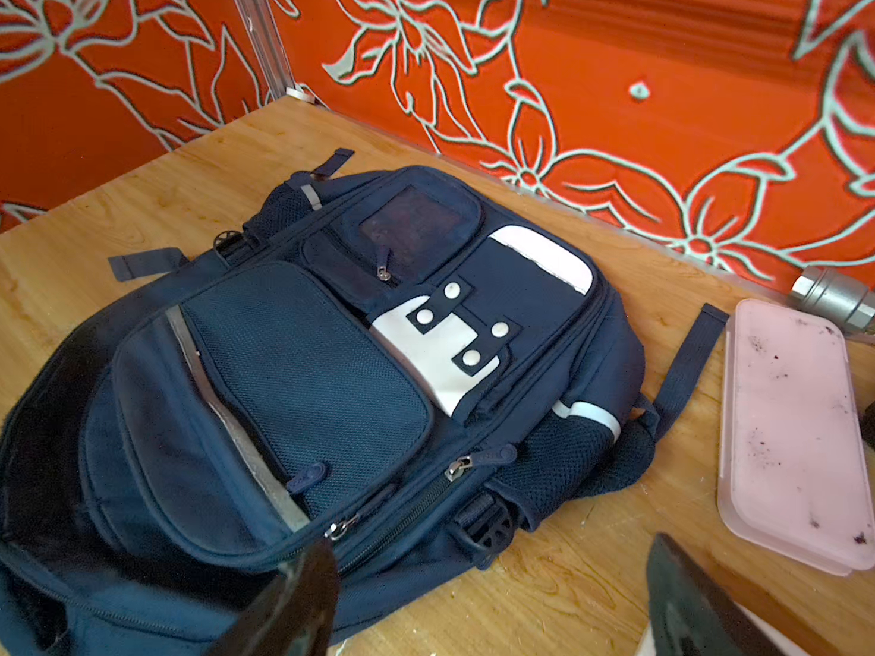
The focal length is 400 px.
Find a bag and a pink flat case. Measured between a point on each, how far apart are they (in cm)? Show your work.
Bag: pixel (279, 402), depth ≈ 27.9 cm
Pink flat case: pixel (791, 427), depth ≈ 29.8 cm
Offset across the image ≈ 37.4 cm
Depth offset = 29.8 − 27.9 = 1.9 cm
Straight-line distance = √(offset across the image² + depth offset²) = √(37.4² + 1.9²) = 37.4 cm
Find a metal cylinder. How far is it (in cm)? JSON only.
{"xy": [834, 298], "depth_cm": 36.4}
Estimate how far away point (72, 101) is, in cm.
52.7
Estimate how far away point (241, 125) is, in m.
0.640
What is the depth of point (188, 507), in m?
0.225
